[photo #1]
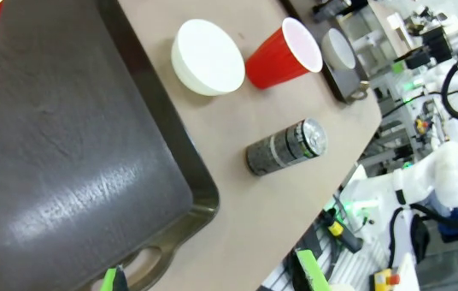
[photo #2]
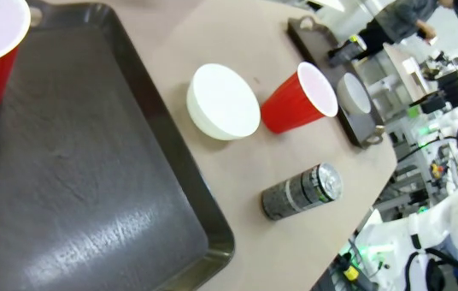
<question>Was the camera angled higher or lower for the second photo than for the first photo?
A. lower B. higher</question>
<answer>B. higher</answer>
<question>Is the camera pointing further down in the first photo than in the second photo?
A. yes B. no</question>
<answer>A. yes</answer>
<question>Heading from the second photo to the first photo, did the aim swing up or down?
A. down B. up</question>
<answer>A. down</answer>
